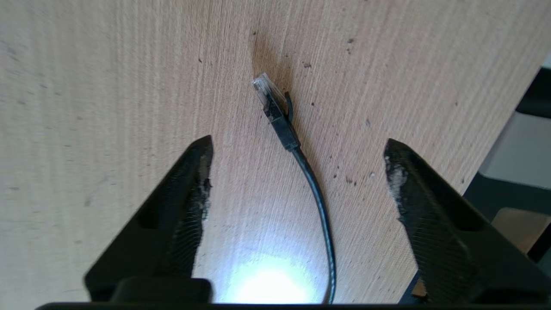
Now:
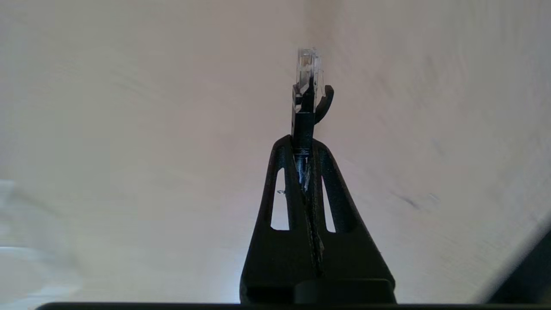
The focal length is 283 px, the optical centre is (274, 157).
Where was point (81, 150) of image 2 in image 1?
out of view
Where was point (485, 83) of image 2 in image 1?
[399, 49]
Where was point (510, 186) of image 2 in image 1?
[433, 149]
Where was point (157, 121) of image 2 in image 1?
[48, 127]
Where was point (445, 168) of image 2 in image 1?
[373, 140]
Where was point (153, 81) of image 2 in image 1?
[29, 79]
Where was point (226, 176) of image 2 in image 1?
[147, 180]
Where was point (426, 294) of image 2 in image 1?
[372, 263]
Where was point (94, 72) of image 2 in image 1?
out of view
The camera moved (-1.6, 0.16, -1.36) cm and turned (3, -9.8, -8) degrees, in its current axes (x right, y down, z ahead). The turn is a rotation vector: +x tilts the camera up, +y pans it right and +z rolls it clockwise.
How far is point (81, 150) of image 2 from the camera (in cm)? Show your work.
Same point in image 1: out of view, so can't triangulate
Depth ≈ 21.8 cm
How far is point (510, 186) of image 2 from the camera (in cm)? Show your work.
Same point in image 1: (433, 149)
Lens distortion: small
Without the rotation = (433, 149) rotated by (-3, 9.8, 8) degrees = (503, 192)
Parallax in x = 503 - 510 = -7 px, too small to triangulate
Depth ≈ 16.4 cm
